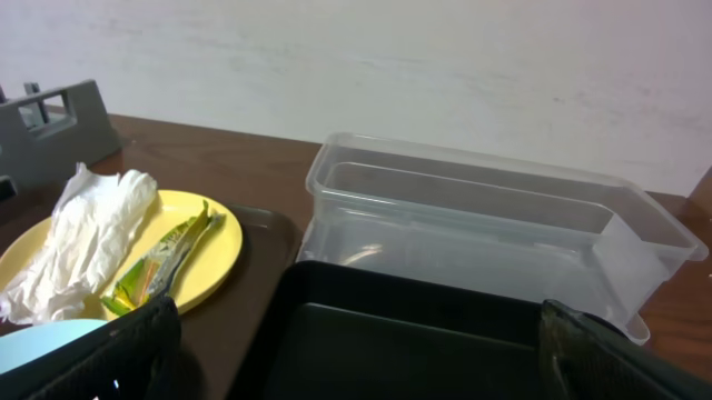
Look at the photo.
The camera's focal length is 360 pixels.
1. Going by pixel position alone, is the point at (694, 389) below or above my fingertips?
Below
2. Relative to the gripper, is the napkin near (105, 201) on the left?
Yes
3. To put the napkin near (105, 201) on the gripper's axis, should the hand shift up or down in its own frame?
Down
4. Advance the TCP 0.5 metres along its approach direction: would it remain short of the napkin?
No
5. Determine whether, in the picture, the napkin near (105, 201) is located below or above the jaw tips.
Above
